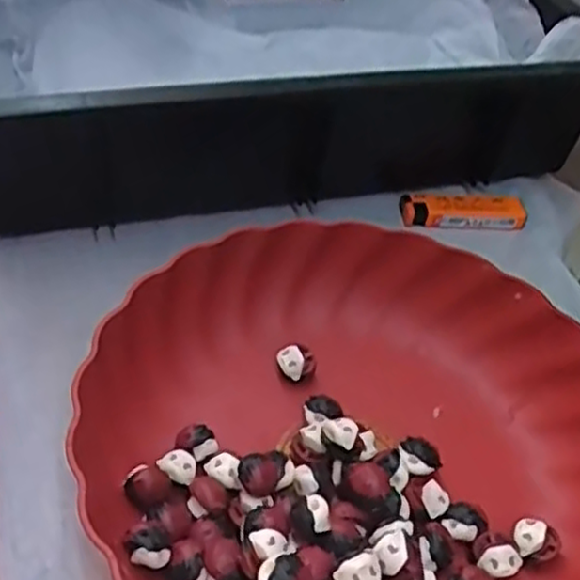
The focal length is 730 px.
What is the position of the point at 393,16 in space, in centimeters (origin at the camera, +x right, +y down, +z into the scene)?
(9.0, -24.0, 66.6)

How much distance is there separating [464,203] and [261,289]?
0.174 meters

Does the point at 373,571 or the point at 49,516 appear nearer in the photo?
the point at 373,571

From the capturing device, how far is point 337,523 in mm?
302

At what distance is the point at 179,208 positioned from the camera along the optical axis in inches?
18.05

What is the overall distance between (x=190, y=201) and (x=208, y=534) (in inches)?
8.93

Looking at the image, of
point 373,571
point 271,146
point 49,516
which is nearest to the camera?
point 373,571

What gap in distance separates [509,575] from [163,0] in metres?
0.543

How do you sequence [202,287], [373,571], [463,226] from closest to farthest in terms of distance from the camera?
[373,571] → [202,287] → [463,226]

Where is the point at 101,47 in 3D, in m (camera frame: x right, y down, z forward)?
(-0.162, -0.208, 0.633)

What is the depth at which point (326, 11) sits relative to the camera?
2.158 ft

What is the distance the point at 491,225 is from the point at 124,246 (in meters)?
0.240

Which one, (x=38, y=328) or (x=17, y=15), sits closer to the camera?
(x=38, y=328)

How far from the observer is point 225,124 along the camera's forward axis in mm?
413

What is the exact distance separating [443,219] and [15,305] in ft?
0.898

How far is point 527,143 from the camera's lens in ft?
1.703

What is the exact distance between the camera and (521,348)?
1.265ft

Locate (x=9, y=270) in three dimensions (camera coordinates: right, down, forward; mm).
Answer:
(-165, -12, 424)

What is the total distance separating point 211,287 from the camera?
385 mm

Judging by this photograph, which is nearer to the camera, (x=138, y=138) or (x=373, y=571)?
(x=373, y=571)

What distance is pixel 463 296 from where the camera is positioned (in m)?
0.404

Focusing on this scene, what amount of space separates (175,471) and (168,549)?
4.3 cm

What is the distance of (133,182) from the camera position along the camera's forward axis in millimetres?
431
